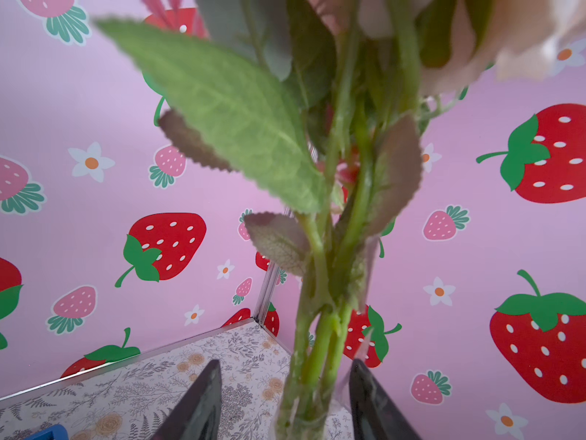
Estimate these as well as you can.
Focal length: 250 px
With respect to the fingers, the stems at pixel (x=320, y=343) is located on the right.
